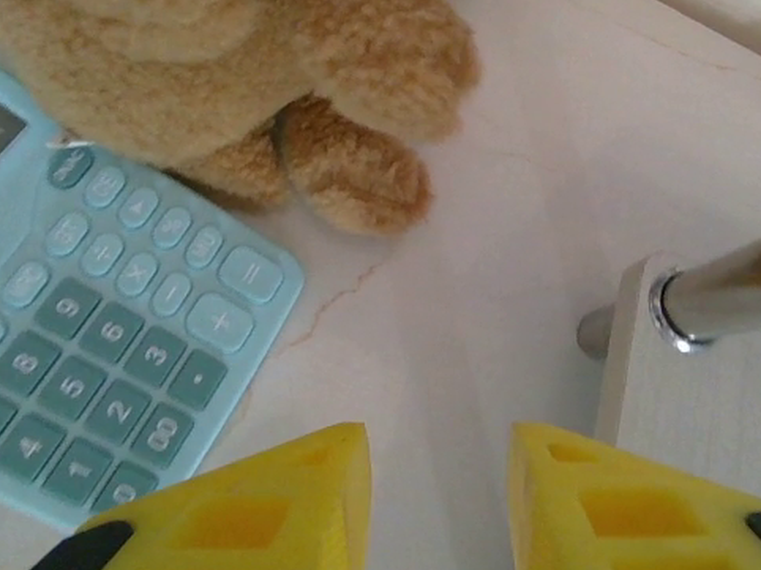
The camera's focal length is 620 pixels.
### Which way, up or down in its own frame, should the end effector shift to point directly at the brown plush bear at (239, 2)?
up

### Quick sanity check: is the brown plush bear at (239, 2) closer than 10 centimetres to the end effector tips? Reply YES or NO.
NO

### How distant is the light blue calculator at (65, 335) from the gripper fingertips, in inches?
6.9 inches

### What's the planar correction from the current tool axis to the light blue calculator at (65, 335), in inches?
left by 5.1 inches, down by 2.2 inches

